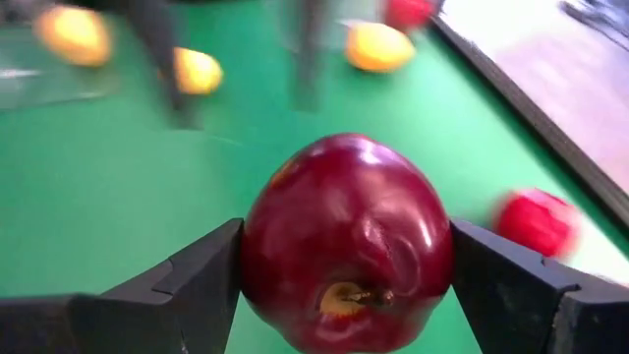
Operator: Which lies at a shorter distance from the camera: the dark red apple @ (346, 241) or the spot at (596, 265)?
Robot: the dark red apple @ (346, 241)
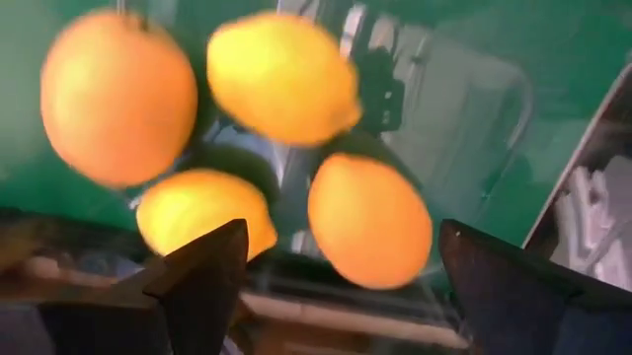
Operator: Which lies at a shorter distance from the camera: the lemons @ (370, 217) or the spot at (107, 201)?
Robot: the lemons @ (370, 217)
